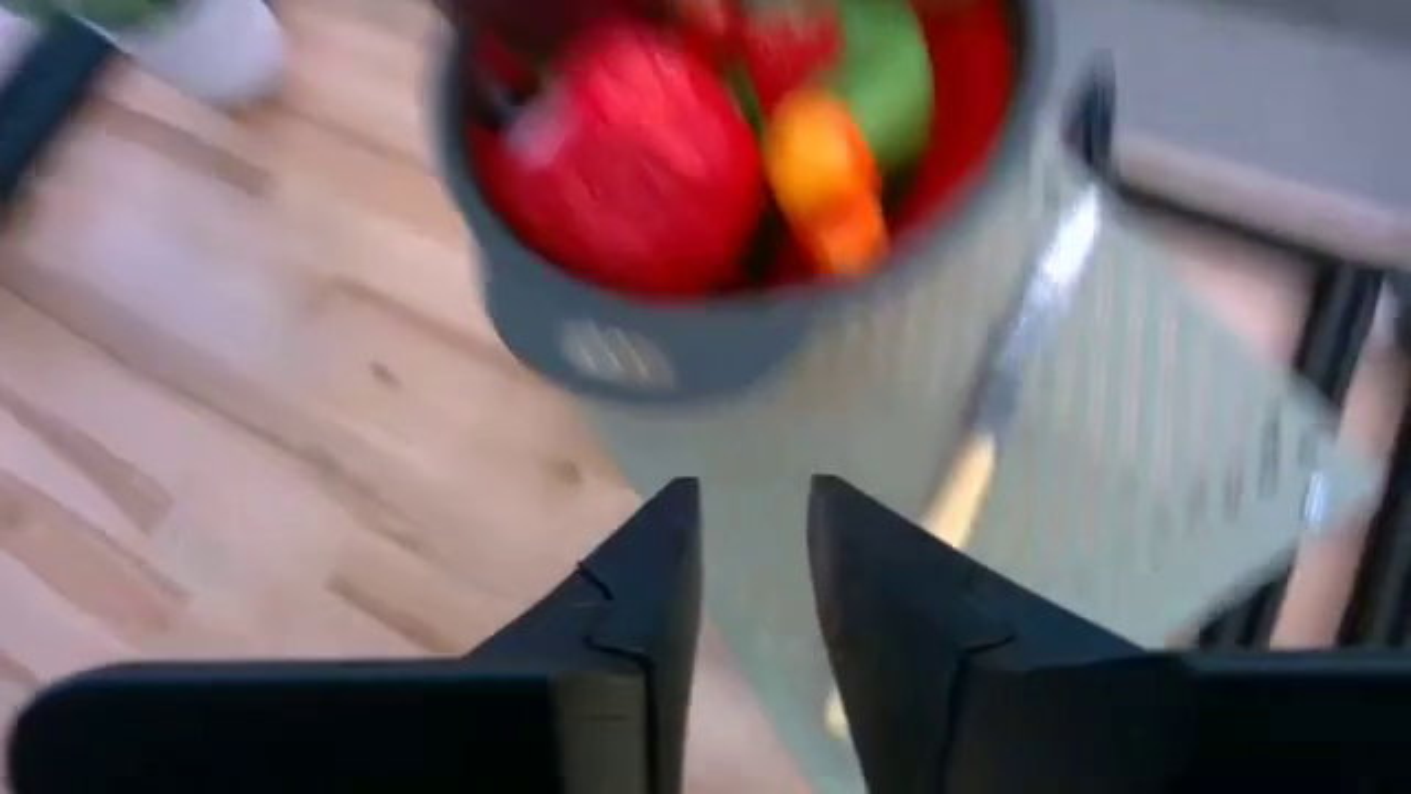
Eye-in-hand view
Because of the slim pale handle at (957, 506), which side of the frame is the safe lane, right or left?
left

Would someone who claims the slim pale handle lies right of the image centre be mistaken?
no

